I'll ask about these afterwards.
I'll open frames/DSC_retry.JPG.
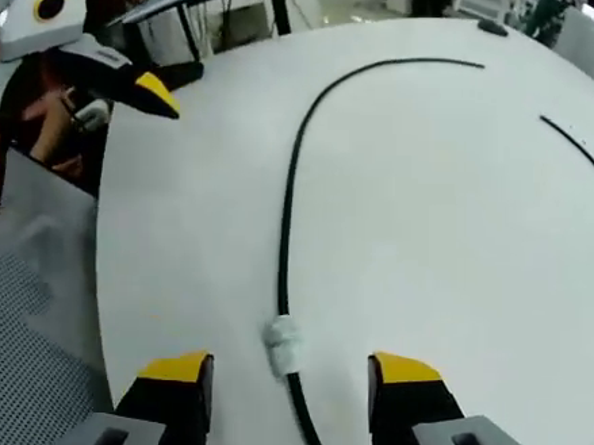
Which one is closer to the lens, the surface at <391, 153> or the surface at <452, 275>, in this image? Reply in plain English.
The surface at <452, 275>.
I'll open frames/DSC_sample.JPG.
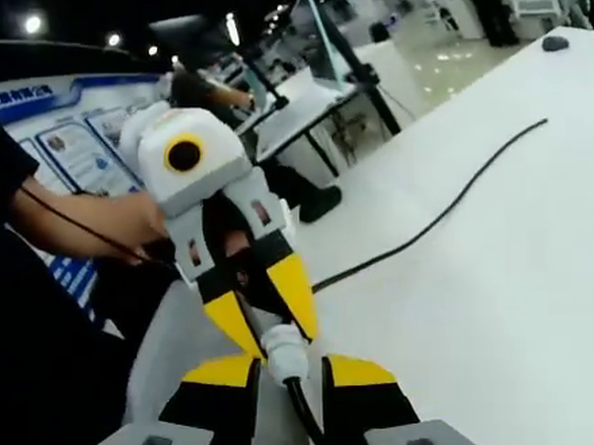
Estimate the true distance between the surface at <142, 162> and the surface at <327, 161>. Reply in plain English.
Around 173.1 cm.
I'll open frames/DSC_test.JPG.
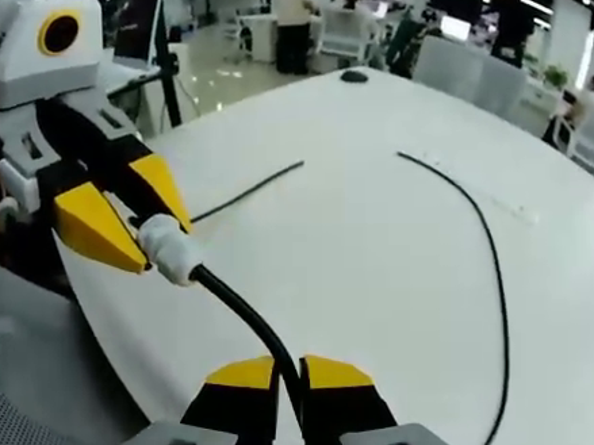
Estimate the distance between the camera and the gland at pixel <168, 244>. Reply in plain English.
The depth is 10.7 cm.
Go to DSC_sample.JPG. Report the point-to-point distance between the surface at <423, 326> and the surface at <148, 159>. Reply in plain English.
My estimate is 29.6 cm.
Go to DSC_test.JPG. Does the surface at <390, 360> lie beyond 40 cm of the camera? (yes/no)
no
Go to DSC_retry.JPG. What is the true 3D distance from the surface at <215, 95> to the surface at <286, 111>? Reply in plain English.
I'd say 11.8 cm.
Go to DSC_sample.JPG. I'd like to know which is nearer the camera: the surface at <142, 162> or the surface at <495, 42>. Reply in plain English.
The surface at <142, 162> is the nearer one.
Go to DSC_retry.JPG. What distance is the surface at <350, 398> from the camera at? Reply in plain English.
The camera is 13.5 cm from the surface at <350, 398>.
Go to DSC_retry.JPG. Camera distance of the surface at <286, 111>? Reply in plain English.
30.2 cm from the camera.
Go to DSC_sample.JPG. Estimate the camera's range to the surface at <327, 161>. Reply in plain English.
Somewhere near 183.0 cm.
